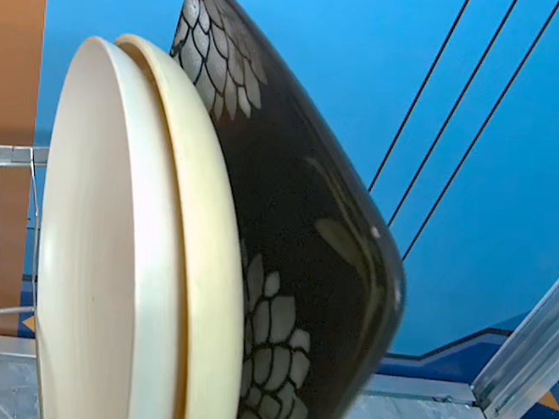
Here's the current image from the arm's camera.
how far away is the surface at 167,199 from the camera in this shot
6.6 in
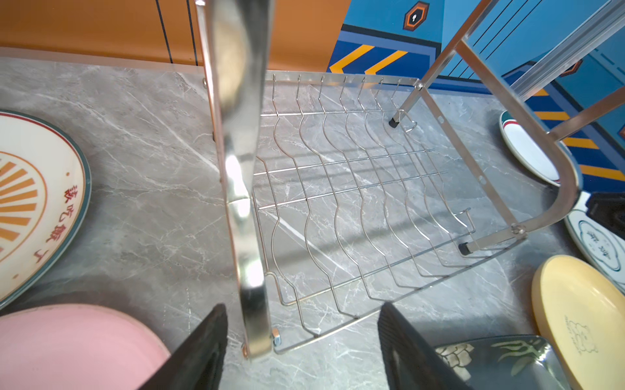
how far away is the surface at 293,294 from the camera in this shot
9.2 in
